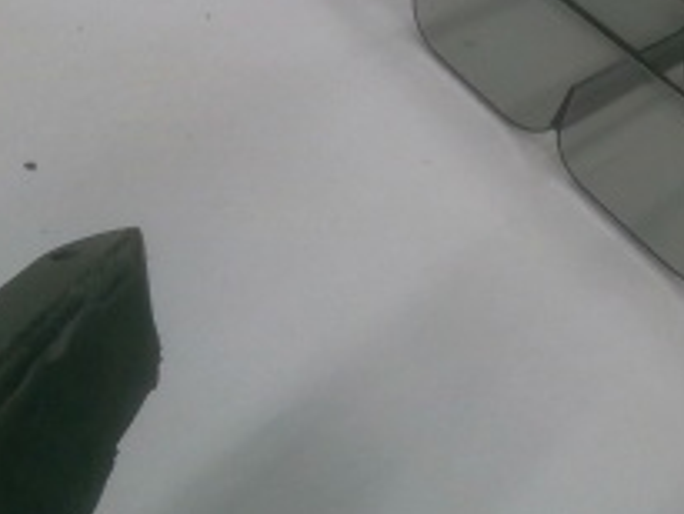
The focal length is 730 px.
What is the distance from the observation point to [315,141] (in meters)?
0.188

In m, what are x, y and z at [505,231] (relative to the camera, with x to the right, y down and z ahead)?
(0.041, -0.006, 0.179)

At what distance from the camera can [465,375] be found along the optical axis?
15.6 cm

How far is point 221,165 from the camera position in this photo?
181 millimetres

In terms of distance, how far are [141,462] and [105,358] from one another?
0.213 ft

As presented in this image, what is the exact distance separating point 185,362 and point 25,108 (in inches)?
3.18

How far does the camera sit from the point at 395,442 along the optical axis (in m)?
0.147

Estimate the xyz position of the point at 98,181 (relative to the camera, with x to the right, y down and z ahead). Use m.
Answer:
(-0.057, -0.018, 0.174)

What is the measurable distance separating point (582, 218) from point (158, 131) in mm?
110

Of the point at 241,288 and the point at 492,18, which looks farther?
the point at 492,18

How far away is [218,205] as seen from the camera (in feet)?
0.570

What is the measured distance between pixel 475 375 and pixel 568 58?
3.11 inches

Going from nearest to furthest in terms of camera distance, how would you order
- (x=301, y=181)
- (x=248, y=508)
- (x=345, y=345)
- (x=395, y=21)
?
(x=248, y=508) < (x=345, y=345) < (x=301, y=181) < (x=395, y=21)

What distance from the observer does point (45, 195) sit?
170 mm

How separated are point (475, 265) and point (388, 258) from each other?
2.1 cm

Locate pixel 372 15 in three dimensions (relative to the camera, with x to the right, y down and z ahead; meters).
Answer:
(0.010, -0.075, 0.220)

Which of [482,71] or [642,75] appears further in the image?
[482,71]

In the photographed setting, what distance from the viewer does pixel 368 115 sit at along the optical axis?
19.6 centimetres

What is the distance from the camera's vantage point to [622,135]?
167 mm

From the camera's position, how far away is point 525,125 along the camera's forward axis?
0.195 metres

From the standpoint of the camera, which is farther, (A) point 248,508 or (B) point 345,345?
(B) point 345,345

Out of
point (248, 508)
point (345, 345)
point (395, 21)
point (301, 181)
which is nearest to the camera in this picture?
point (248, 508)
